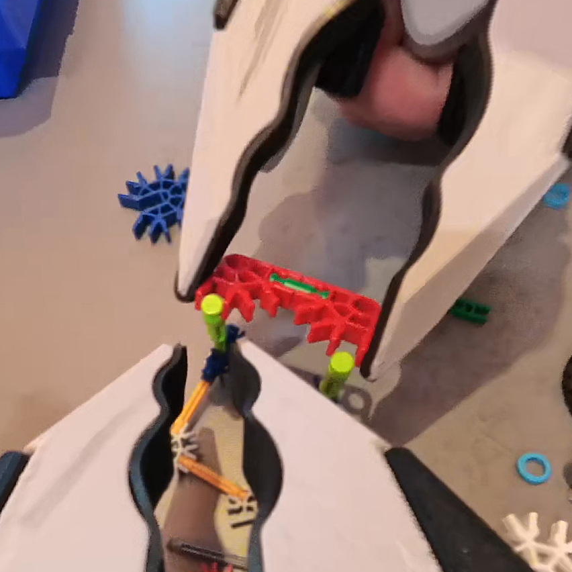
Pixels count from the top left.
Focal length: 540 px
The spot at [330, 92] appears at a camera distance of 181 millimetres.
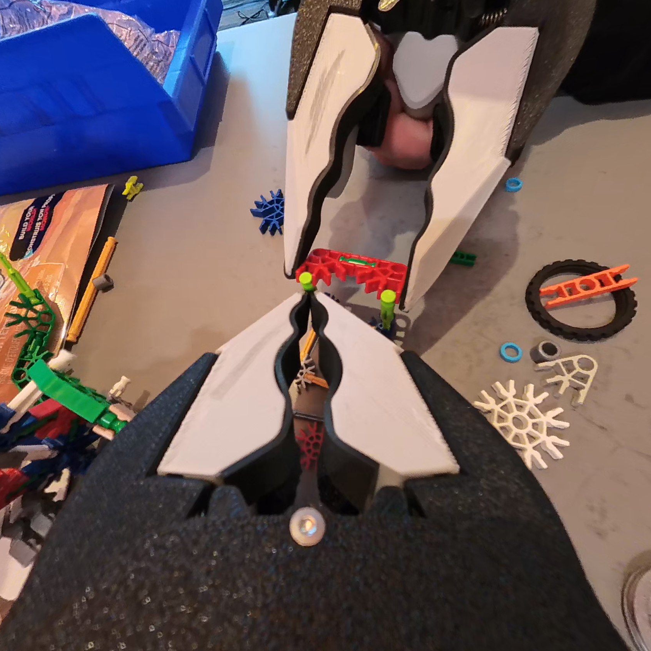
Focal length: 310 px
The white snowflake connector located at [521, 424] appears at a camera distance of 147 millimetres.
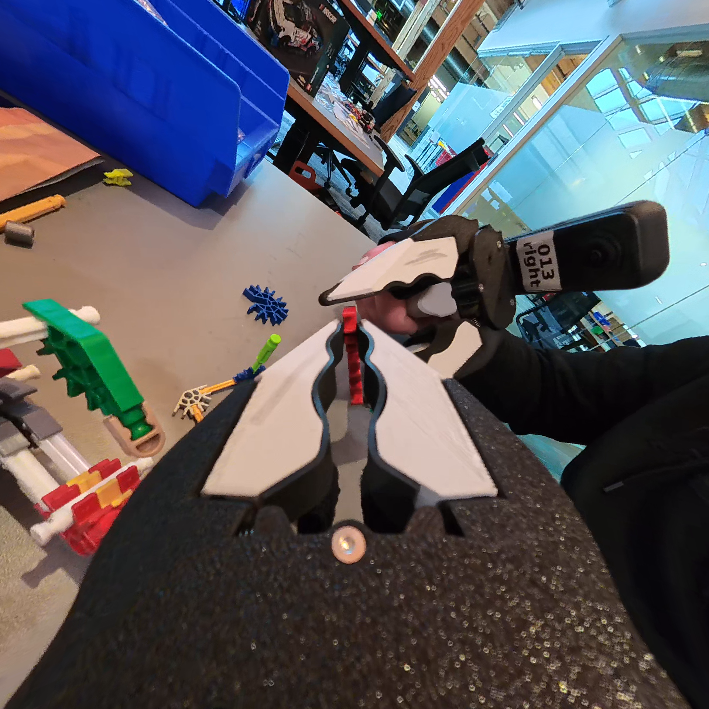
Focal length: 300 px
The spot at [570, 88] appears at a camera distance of 2963 millimetres.
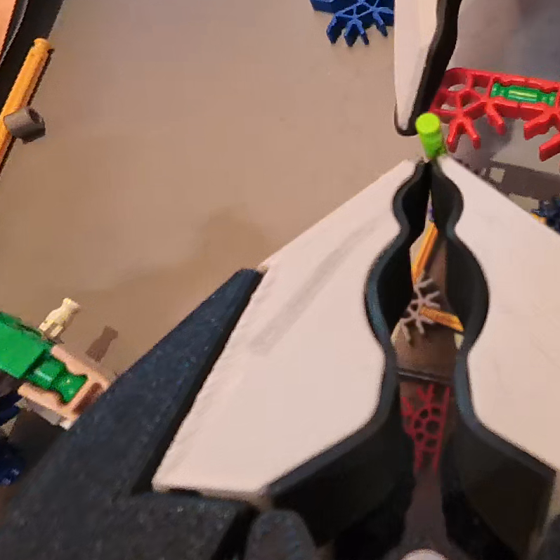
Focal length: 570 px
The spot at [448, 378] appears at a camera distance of 153 millimetres.
